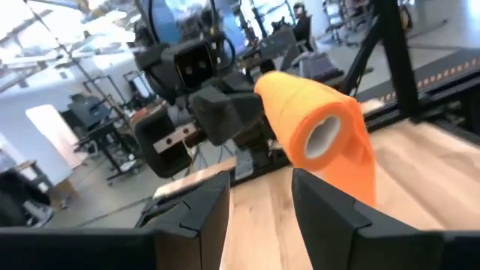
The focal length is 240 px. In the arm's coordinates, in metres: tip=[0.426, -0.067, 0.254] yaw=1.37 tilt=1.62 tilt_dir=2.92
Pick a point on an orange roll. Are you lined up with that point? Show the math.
Orange roll: pixel (319, 135)
Where the gripper would land if it went straight down: below the image
Gap right in the image ≈ 0.035 m
Gap up in the image ≈ 0.031 m
Image right, in the arm's axes = (cos(yaw), sin(yaw)) = (cos(1.37), sin(1.37)) = (0.199, 0.980)
Image up, in the arm's axes = (-sin(yaw), cos(yaw)) = (-0.980, 0.199)
Move = gap right × image right + gap up × image up = 0.035 × (0.199, 0.980) + 0.031 × (-0.980, 0.199) = (-0.023, 0.040) m
New position = tip + move = (0.426, -0.067) + (-0.023, 0.040) = (0.403, -0.027) m
Length of the move = √((-0.023)² + 0.040²) = 0.046 m
Lined up (within 0.02 m)? 0.046 ≥ 0.02, so no
